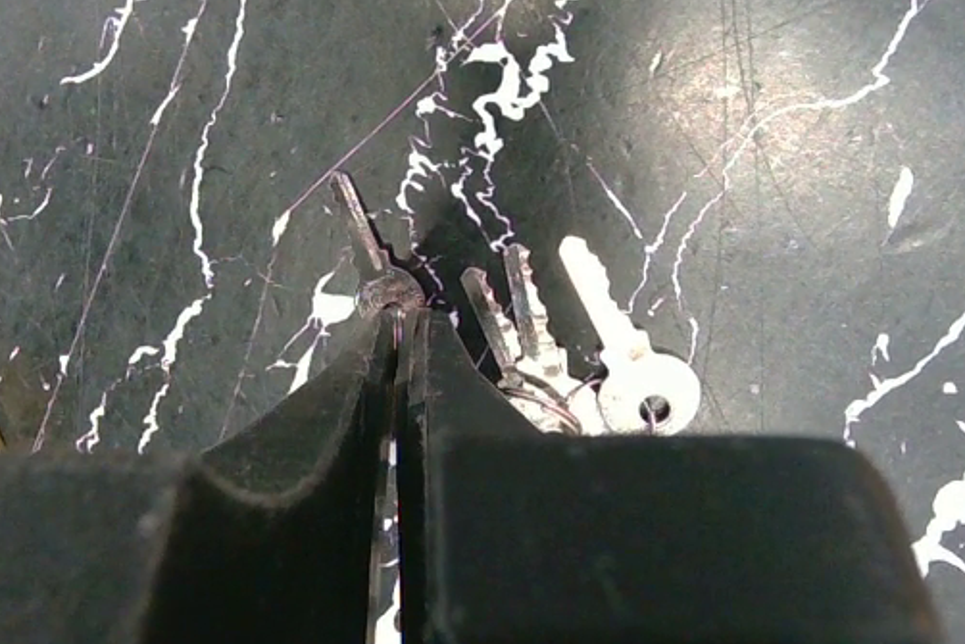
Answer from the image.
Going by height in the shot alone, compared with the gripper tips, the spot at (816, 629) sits lower.
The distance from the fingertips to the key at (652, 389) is 5.1 centimetres.
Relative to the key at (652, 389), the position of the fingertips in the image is higher.
